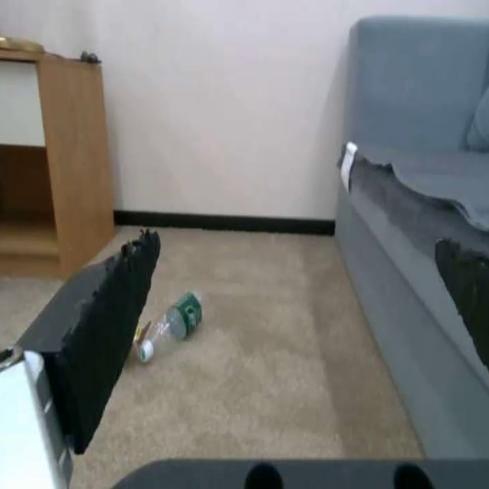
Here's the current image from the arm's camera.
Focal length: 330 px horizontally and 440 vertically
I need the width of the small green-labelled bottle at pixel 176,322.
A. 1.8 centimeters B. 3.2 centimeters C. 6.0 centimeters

C. 6.0 centimeters

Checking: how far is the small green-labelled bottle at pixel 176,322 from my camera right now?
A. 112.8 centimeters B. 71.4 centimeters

B. 71.4 centimeters

